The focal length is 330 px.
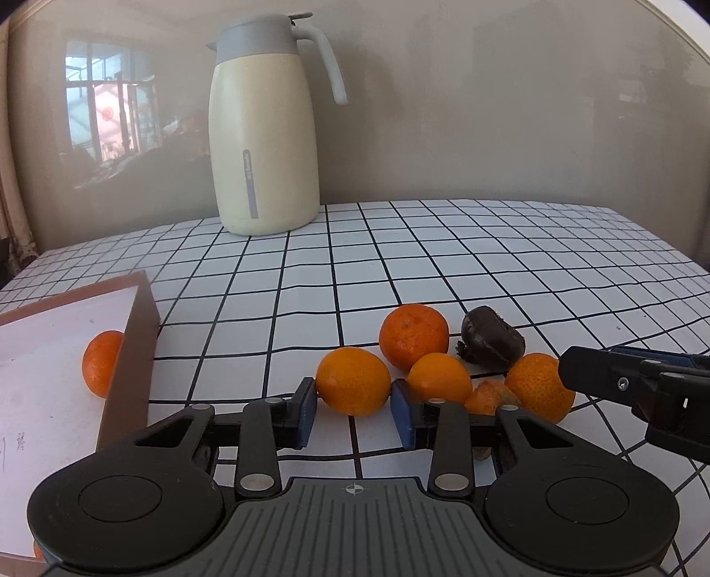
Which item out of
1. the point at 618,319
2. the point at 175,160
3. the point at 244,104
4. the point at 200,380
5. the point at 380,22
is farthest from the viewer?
the point at 175,160

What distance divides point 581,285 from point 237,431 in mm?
313

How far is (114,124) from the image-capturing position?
1.234 feet

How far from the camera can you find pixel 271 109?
1.001 feet

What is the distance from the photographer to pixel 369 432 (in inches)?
6.13

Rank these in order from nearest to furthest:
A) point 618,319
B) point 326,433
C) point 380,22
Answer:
point 326,433, point 618,319, point 380,22

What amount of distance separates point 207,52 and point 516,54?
48.6 centimetres

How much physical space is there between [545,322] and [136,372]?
280 mm

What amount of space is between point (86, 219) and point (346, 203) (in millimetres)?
487

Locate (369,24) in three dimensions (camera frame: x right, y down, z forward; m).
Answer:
(0.022, -0.412, 0.352)

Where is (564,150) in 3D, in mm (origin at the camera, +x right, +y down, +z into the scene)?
(383, -288, 469)

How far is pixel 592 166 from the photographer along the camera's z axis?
1.593ft

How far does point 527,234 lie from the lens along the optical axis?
371 millimetres

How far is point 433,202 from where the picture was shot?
0.47 metres

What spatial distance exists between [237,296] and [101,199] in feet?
1.40

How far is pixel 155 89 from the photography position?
0.36 meters

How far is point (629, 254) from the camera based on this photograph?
1.084 ft

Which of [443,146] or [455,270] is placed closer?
[455,270]

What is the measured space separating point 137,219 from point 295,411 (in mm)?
540

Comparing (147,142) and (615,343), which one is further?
(147,142)

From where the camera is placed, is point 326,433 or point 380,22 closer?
point 326,433

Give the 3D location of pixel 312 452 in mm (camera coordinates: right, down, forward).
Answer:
(-20, 69, 146)

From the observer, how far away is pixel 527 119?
17.32 inches
